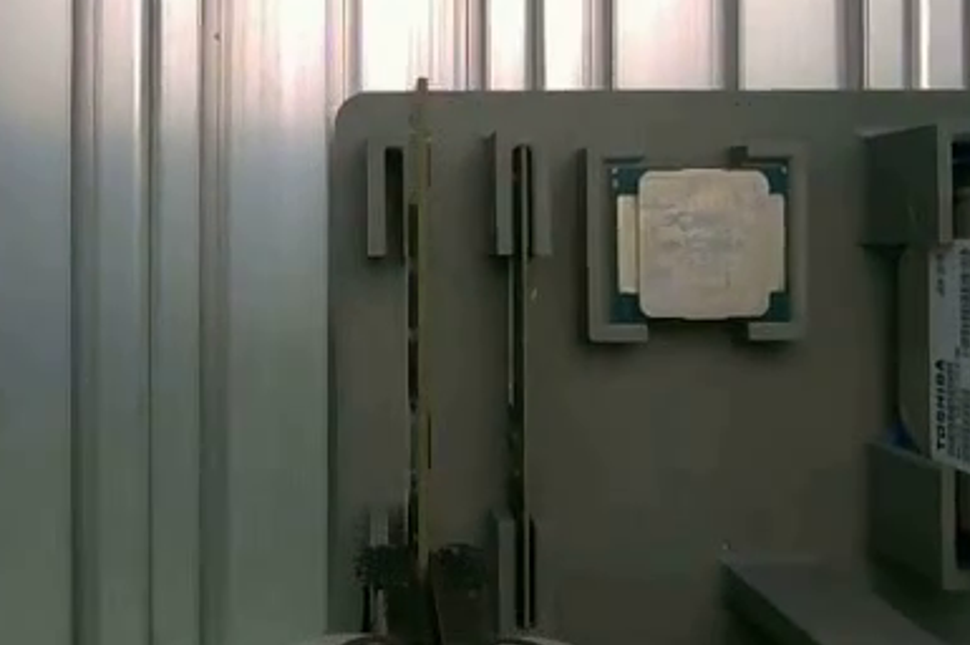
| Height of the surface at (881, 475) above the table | 1.5 centimeters. |
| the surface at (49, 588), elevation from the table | 0.0 centimeters. |
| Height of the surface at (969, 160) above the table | 4.1 centimeters. |
